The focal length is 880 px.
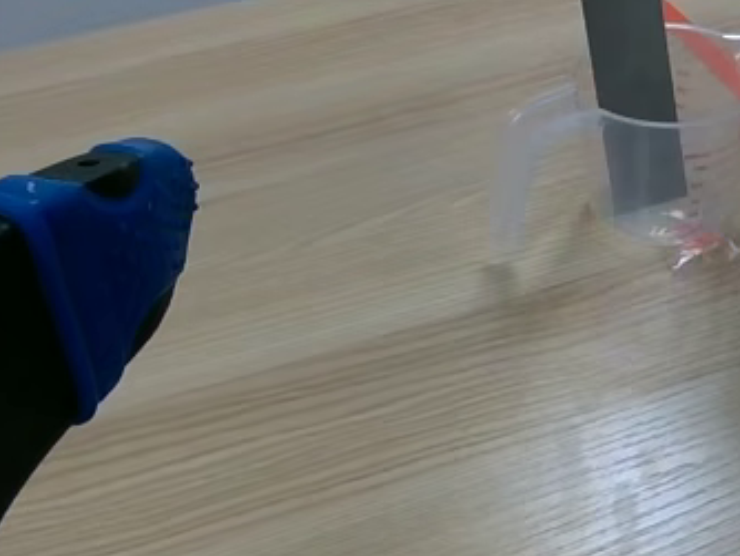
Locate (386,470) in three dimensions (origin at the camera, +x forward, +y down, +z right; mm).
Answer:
(366, 78, 8)

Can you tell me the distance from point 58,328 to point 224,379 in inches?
12.71

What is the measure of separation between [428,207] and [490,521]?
194 mm

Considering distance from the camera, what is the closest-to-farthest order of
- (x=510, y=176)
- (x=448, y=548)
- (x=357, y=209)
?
(x=448, y=548)
(x=510, y=176)
(x=357, y=209)

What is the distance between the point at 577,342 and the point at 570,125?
99 mm

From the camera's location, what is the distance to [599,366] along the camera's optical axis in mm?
385

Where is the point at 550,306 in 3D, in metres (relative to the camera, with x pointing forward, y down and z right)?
(0.415, 0.014, 0.087)

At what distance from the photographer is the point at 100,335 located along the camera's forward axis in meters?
0.101

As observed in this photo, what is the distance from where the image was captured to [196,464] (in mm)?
383

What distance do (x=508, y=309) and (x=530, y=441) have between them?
76 millimetres

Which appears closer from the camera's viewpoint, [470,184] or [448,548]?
[448,548]

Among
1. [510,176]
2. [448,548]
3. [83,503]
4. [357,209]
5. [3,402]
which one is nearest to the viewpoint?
[3,402]

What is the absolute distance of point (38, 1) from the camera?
1.046 metres

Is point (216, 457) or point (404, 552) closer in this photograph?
point (404, 552)

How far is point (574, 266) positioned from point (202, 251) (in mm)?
199

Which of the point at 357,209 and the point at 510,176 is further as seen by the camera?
the point at 357,209

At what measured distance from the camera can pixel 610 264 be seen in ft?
1.405

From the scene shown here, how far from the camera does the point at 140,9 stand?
1130mm

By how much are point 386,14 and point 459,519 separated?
42.9 centimetres

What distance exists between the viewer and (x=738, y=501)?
1.078 feet

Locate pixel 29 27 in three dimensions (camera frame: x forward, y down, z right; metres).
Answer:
(1.056, -0.300, -0.403)

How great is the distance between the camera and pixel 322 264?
0.462 meters

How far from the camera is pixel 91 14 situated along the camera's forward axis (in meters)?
1.093
